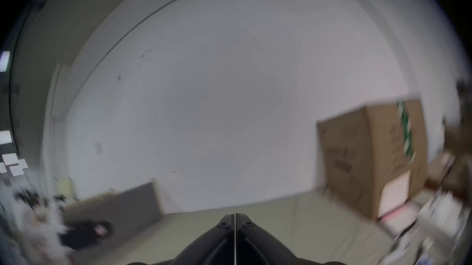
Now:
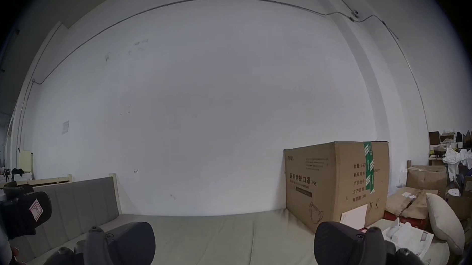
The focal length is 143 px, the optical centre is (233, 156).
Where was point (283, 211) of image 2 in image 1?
[324, 190]
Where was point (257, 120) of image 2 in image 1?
[281, 97]
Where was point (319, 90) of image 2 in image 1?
[338, 54]
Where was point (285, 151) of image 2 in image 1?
[317, 124]
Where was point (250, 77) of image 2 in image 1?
[263, 56]
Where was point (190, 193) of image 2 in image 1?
[228, 184]
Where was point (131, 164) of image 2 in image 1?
[167, 166]
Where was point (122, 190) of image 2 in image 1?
[163, 192]
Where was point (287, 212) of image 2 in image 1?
[328, 191]
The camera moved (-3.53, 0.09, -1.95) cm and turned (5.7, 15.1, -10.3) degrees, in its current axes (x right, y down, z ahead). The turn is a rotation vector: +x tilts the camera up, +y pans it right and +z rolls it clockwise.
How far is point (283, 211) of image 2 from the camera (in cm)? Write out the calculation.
In image 1: (324, 190)
Lens distortion: too large to triangulate
Depth by eye ≈ 104.9 cm
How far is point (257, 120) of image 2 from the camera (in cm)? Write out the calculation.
In image 1: (281, 97)
Lens distortion: too large to triangulate
Depth by eye ≈ 112.5 cm
